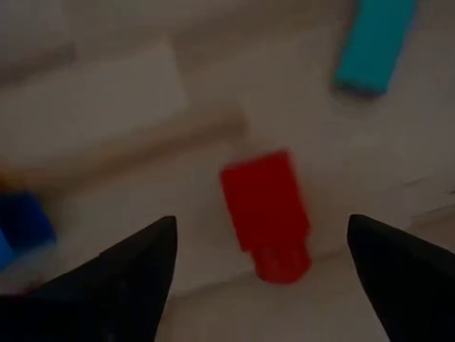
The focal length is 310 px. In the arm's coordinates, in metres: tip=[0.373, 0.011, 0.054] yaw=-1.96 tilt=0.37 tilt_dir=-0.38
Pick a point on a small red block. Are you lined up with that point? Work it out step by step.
Small red block: pixel (263, 218)
Where the gripper would land: (262, 219)
Error right in the picture ≈ 0.001 m
Error up in the picture ≈ 0.001 m
Picture right, in the arm's axes = (cos(yaw), sin(yaw)) = (cos(-1.96), sin(-1.96)) = (-0.379, -0.925)
Picture up, in the arm's axes = (-sin(yaw), cos(yaw)) = (0.925, -0.379)
Move = error right × picture right + error up × picture up = 0.001 × (-0.379, -0.925) + 0.001 × (0.925, -0.379) = (0.001, -0.001) m
Goal = tip + move = (0.373, 0.011) + (0.001, -0.001) = (0.374, 0.010) m
Length of the move = √(0.001² + (-0.001)²) = 0.001 m
Lined up (within 0.02 m)? 0.001 < 0.02, so yes
